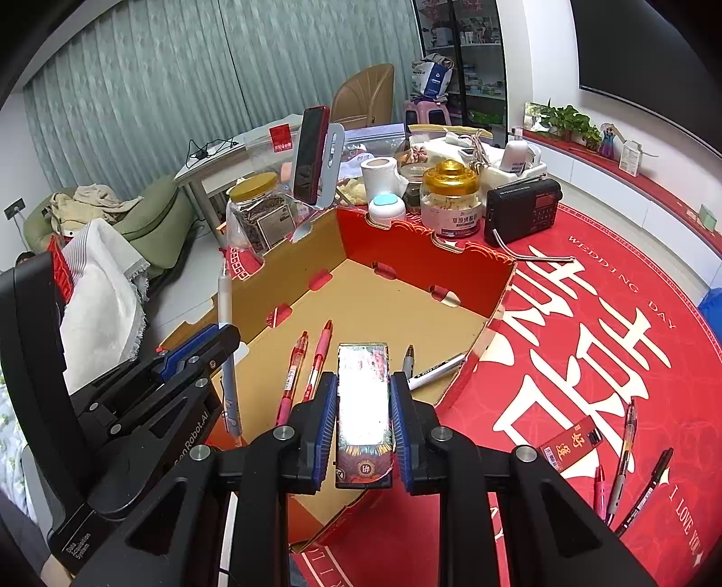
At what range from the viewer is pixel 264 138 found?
1.648ft

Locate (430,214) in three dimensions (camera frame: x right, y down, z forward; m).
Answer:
(0.103, -0.146, 0.405)

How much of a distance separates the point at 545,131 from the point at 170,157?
2649mm

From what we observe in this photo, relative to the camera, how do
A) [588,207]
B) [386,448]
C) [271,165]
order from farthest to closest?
1. [588,207]
2. [271,165]
3. [386,448]

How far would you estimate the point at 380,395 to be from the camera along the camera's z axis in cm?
11.5

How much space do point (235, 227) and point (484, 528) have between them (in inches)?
28.42

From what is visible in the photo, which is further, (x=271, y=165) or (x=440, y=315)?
(x=271, y=165)

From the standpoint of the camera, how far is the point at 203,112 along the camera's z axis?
1.38 m

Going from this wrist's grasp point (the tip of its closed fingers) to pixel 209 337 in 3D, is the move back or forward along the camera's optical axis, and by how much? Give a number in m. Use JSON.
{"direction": "forward", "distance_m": 0.026}

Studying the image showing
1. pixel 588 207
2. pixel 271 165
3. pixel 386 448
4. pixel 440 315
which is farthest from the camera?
pixel 588 207

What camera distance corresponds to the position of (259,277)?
31.2 centimetres

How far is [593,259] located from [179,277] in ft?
5.79

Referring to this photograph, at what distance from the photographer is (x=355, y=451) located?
0.10m

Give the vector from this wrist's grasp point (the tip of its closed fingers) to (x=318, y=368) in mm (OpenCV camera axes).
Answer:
(-49, 26, 156)

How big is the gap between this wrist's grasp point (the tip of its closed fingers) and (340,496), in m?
0.14

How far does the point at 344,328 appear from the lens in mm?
324

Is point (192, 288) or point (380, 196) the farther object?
point (192, 288)

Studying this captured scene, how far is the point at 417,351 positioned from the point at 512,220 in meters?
0.25

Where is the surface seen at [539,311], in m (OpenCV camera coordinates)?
(0.215, 0.003, 0.291)

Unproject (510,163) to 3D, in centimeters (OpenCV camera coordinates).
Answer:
(22.2, -22.0, 33.7)

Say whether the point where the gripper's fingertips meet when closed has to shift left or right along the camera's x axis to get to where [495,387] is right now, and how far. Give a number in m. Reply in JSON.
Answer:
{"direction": "right", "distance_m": 0.127}

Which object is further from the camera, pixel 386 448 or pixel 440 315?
pixel 440 315

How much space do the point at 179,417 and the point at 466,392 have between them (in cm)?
23.7

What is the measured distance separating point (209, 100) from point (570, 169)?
8.036ft

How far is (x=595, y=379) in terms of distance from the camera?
21.5 cm

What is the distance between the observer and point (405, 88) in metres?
1.87

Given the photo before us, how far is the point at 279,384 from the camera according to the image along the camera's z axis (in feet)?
0.93
